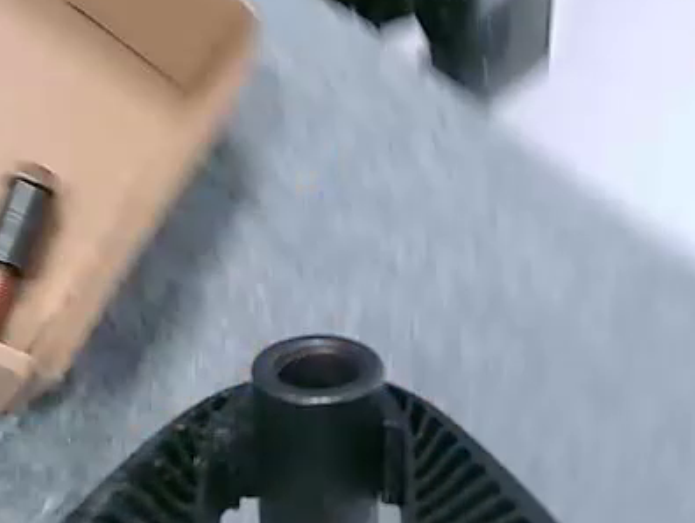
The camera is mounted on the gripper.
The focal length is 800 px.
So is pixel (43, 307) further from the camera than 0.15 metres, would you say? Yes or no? yes
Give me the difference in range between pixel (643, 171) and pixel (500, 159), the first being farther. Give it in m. 0.365 metres
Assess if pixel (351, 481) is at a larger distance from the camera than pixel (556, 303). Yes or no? no
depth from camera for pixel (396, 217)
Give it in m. 0.430 metres
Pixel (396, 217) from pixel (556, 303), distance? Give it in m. 0.114 metres
